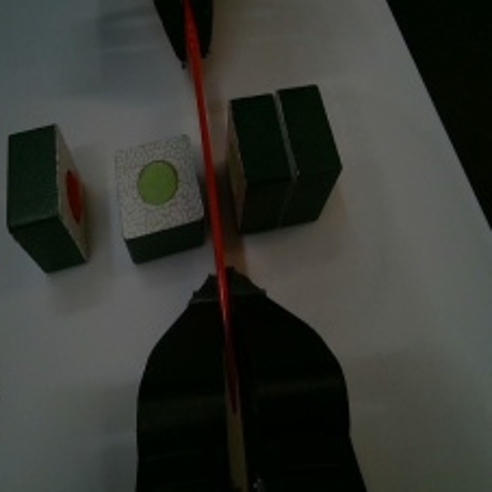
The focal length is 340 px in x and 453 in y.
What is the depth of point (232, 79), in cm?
19.2
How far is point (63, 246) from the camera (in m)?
0.140
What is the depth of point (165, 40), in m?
0.201
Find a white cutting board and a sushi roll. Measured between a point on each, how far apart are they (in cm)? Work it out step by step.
White cutting board: pixel (382, 369), depth ~ 14.0 cm
Sushi roll: pixel (157, 191), depth ~ 14.0 cm
Offset in the image plane ~ 11.0 cm
Depth offset = 14.0 - 14.0 = 0.0 cm
Straight-line distance = sqrt(offset in the image plane**2 + depth offset**2) = sqrt(11.0**2 + 0.0**2) = 11.0 cm
